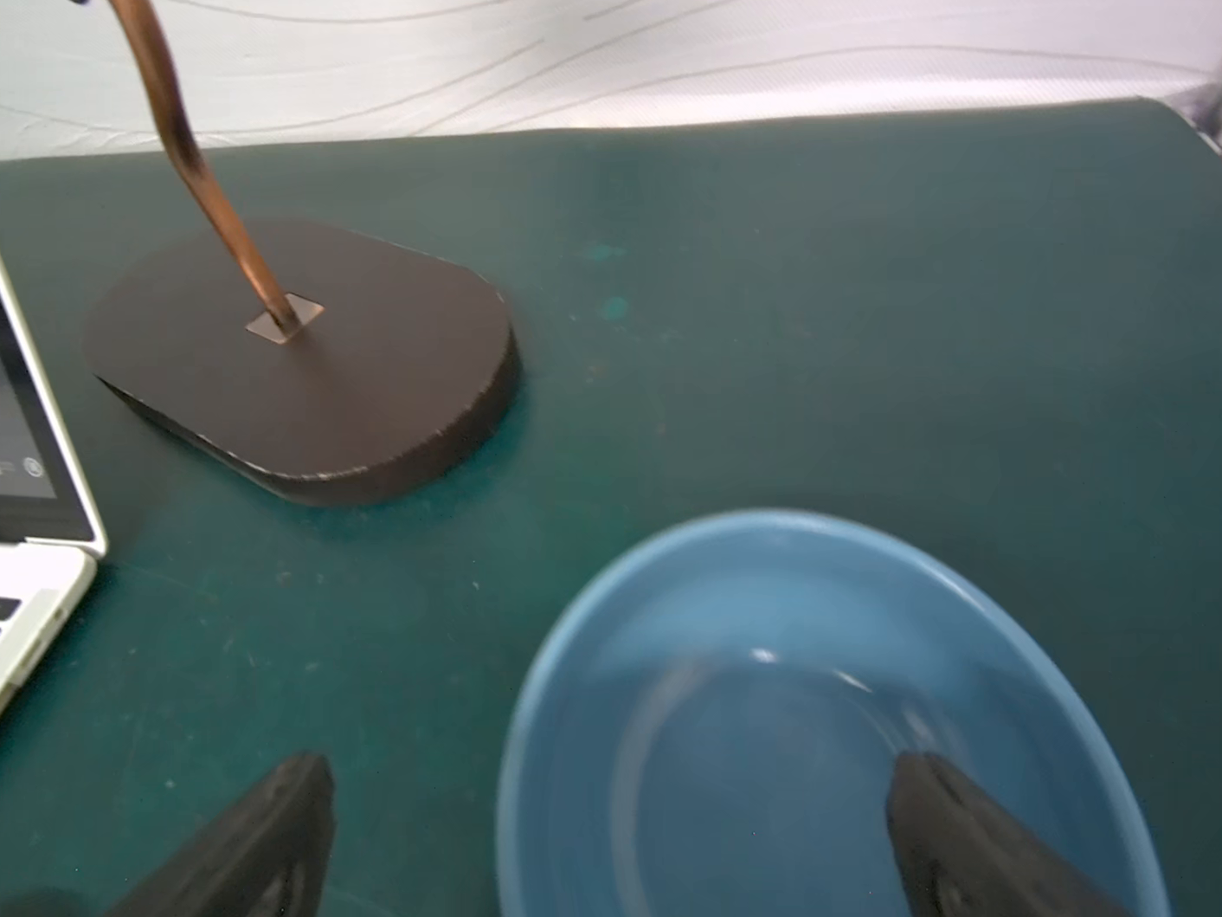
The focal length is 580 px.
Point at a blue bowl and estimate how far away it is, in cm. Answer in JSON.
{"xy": [775, 649], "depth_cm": 16.7}
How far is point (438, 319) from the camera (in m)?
0.261
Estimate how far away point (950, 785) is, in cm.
8.3
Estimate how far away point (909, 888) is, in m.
0.091
